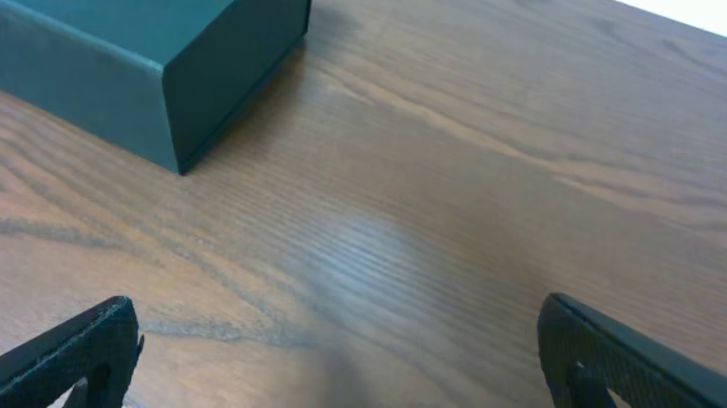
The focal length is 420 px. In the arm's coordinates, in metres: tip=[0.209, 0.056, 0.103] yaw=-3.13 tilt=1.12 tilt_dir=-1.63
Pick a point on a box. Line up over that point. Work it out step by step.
Box: at (135, 37)
Spot straight below the gripper: below the picture
Error right in the picture ≈ -0.090 m
Error up in the picture ≈ 0.142 m
Picture right, in the arm's axes = (cos(yaw), sin(yaw)) = (cos(-3.13), sin(-3.13)) = (-1.000, -0.012)
Picture up, in the arm's axes = (-sin(yaw), cos(yaw)) = (0.012, -1.000)
Move = error right · picture right + error up · picture up = -0.090 · (-1.000, -0.012) + 0.142 · (0.012, -1.000) = (0.092, -0.141) m
Target = tip + move = (0.209, 0.056) + (0.092, -0.141) = (0.301, -0.085) m
Length of the move = √(0.092² + (-0.141)²) = 0.168 m
Lined up already (within 0.02 m)? 0.168 ≥ 0.02, so no
